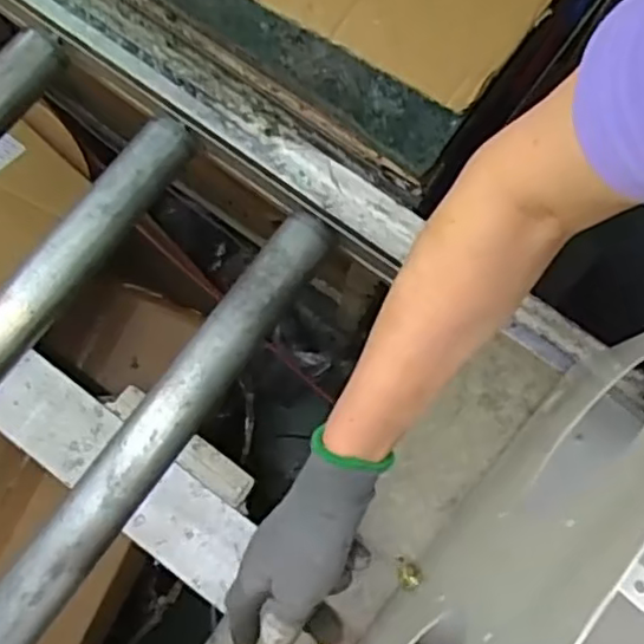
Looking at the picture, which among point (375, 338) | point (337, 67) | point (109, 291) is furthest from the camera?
point (109, 291)

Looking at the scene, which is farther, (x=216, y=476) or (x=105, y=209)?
(x=216, y=476)

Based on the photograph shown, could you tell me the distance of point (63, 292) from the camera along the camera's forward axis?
0.599 m

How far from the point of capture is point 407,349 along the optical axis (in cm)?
42.0

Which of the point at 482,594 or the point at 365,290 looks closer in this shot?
the point at 482,594

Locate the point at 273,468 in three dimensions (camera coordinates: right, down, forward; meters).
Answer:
(-0.080, 0.242, 1.241)

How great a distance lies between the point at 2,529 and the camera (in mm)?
941

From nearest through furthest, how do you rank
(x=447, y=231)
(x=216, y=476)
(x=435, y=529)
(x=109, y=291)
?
(x=447, y=231) < (x=435, y=529) < (x=216, y=476) < (x=109, y=291)

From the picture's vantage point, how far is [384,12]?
1.974ft

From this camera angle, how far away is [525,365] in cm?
56.1

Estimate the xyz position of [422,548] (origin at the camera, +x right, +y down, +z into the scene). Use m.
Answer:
(0.072, 0.161, 0.533)

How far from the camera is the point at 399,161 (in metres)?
0.583

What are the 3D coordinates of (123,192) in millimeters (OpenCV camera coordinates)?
(-163, -107, 604)

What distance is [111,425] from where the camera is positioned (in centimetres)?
77.9

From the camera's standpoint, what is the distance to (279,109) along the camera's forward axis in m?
0.603

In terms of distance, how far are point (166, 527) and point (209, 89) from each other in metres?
0.431

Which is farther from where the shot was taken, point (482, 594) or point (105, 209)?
point (105, 209)

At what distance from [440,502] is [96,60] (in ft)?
1.567

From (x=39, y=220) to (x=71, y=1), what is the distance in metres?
0.307

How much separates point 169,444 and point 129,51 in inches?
13.13

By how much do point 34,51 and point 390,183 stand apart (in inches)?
13.40

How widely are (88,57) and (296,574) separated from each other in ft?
1.590

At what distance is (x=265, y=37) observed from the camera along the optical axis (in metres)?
0.608
